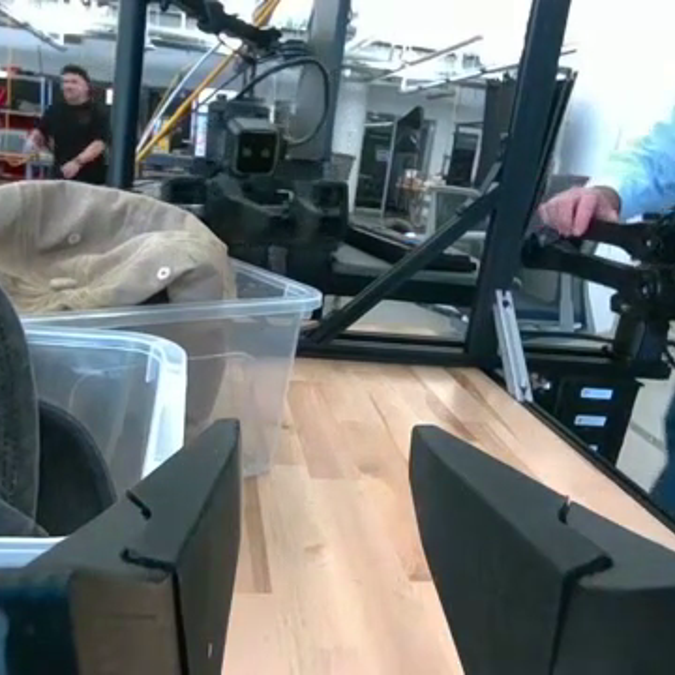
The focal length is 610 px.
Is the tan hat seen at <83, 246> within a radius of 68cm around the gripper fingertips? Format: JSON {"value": true}
